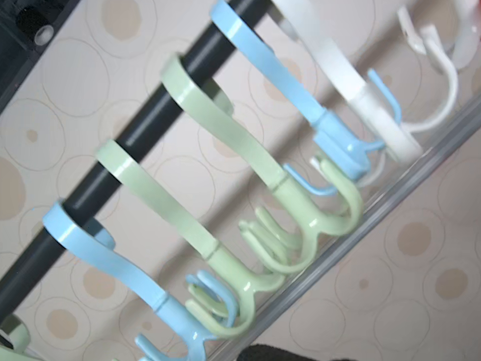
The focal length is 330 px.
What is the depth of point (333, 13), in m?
0.482
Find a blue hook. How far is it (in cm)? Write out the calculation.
Pixel: (347, 150)
Edges: (220, 30), (370, 164)
Size in the image = sqrt((370 - 220)**2 + (164 - 30)**2) = 201 px
True size ~ 9.8 cm
Depth = focal length * true size / size in the image = 330 * 9.8 / 201 = 16.1 cm
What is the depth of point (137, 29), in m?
0.487
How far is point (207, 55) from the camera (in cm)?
17.0
